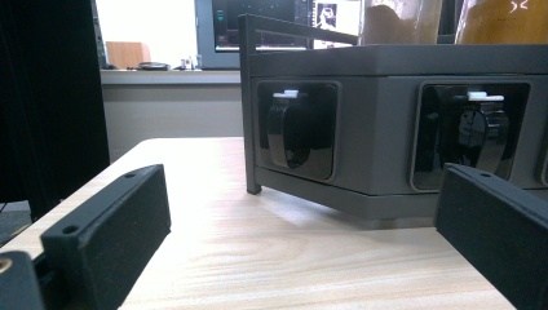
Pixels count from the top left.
Estimate the camera's range to pixel 270,291. A rough figure will do.
approx. 17 centimetres
Which one's further back, pixel 80,150 or pixel 345,97?
pixel 80,150
How far off is pixel 500,125 from whoever took this picture? A rough figure will do.
approx. 21 centimetres
What is the Euclidean distance between pixel 345,97 and pixel 80,150? A rough figure will do.
approx. 138 centimetres
please estimate depth for pixel 473,106
A rough figure will do.
approx. 22 centimetres
Say the depth of pixel 383,156. A rough figure will do.
approx. 23 centimetres
Could you check if pixel 251,218 is closer to the camera than 16 centimetres?
no
